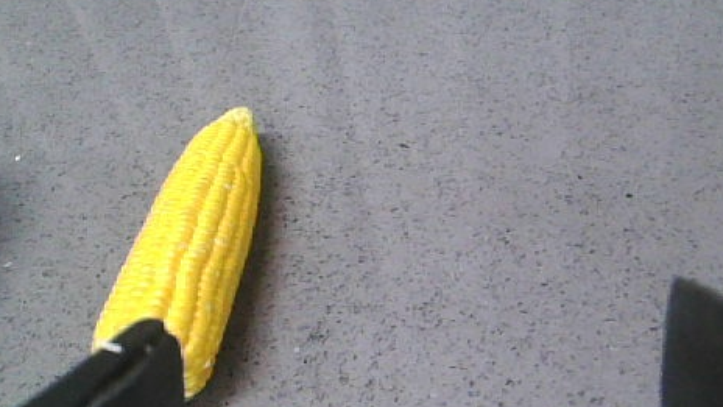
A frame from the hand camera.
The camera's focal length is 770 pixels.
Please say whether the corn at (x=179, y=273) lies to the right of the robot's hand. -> nope
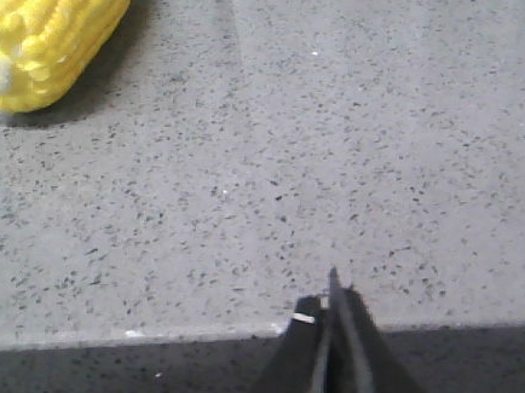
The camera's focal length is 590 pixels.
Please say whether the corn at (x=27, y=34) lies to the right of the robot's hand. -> nope
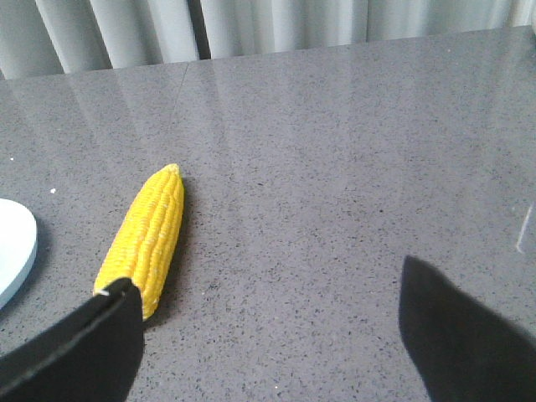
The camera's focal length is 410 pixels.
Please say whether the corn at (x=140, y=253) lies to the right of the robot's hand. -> nope
